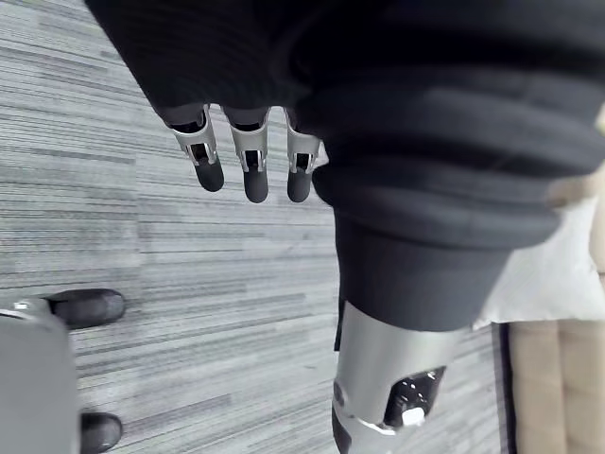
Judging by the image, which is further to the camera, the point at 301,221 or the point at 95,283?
the point at 301,221

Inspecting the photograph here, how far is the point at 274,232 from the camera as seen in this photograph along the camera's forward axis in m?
0.691

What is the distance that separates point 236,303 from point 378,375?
59.2cm

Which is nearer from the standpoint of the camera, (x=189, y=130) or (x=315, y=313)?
(x=189, y=130)

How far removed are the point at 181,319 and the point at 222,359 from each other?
0.125 meters

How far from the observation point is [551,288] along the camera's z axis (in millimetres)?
951

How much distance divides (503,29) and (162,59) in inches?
2.84

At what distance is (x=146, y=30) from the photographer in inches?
2.46

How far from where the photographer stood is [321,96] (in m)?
0.060

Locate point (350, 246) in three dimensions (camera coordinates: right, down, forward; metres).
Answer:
(0.010, 0.003, 0.072)

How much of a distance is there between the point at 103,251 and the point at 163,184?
0.162 m

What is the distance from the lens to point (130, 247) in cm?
53.9

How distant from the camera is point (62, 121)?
50.5cm

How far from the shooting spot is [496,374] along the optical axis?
118.1 centimetres

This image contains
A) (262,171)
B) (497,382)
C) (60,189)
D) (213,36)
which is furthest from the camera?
(497,382)

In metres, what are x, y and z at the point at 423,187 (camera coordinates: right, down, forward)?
(0.023, -0.010, 0.057)

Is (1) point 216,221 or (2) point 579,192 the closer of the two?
(1) point 216,221

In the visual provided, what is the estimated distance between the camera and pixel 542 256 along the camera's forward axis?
37.20 inches

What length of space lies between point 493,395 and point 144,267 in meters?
1.352

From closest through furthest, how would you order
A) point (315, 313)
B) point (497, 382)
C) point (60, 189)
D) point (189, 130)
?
point (189, 130) < point (60, 189) < point (315, 313) < point (497, 382)

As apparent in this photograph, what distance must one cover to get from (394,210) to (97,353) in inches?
24.64

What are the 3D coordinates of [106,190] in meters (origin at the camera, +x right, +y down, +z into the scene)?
(-0.376, -0.084, 0.527)

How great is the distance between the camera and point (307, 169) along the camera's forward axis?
0.155 m
